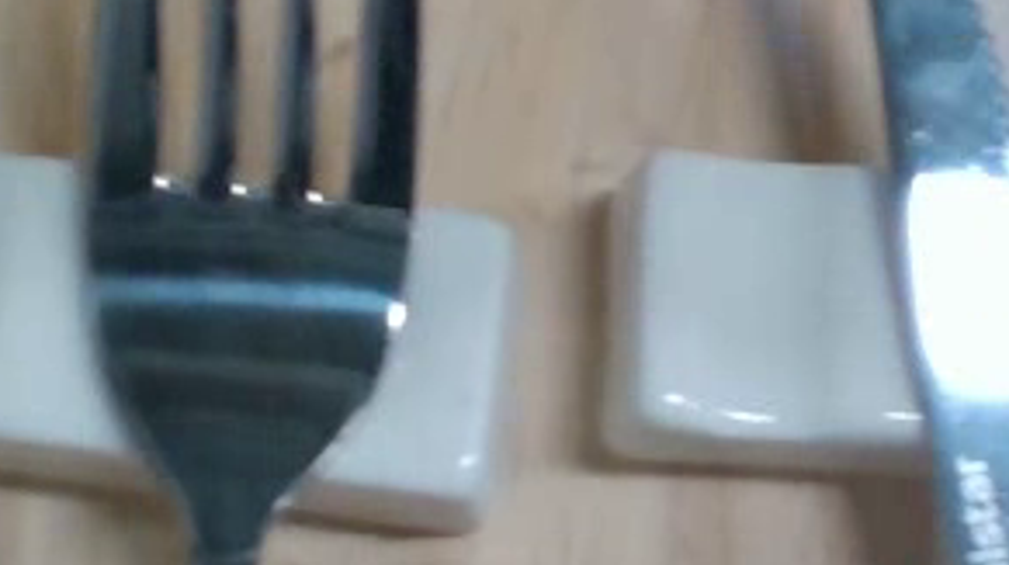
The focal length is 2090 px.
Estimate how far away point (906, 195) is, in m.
0.220
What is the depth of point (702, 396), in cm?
21.9
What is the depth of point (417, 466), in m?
0.214
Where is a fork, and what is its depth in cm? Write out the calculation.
Location: (247, 313)
Edge pixels: (92, 304), (396, 326)
Apparent size = sqrt((396 - 92)**2 + (326 - 304)**2) = 305 px
True size ~ 3.0 cm
Depth = focal length * true size / apparent size = 2090 * 3.0 / 305 = 20.6 cm
